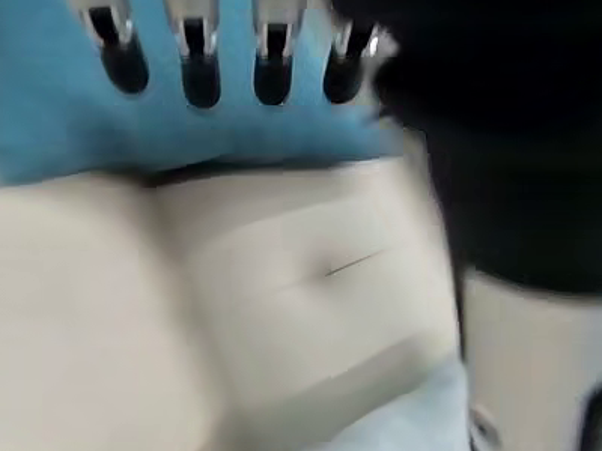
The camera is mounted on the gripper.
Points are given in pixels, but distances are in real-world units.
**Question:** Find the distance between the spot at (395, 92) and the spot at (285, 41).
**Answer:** Estimated: 10.1 cm.

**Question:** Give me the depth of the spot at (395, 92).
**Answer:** Around 6.4 cm.

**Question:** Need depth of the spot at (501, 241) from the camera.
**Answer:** Looks like 6.8 cm.

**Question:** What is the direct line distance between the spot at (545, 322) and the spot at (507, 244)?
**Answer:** Straight line: 1.4 cm.

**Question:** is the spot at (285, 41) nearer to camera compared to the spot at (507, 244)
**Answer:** nope

